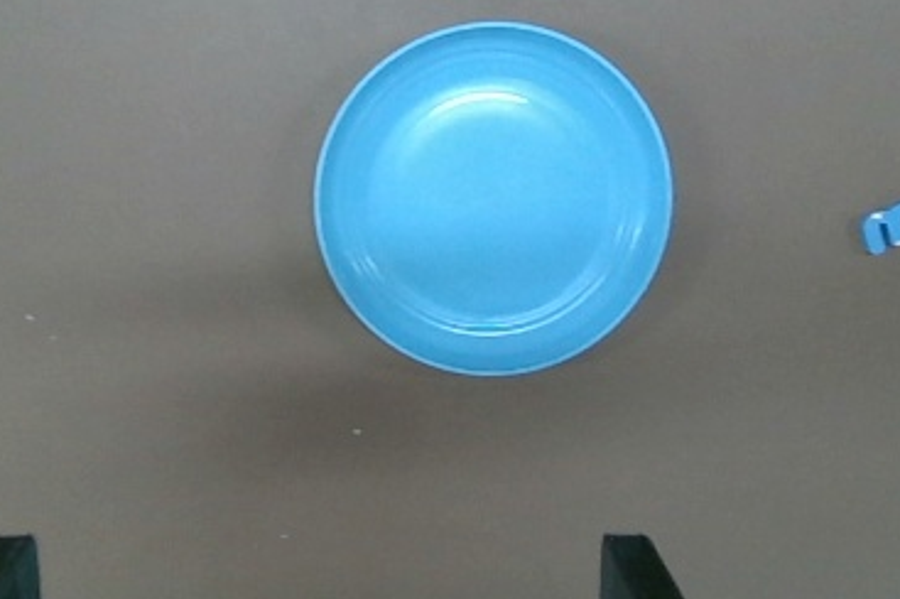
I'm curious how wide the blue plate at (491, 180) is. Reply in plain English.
Side to side, the width of the blue plate at (491, 180) is about 19.6 centimetres.
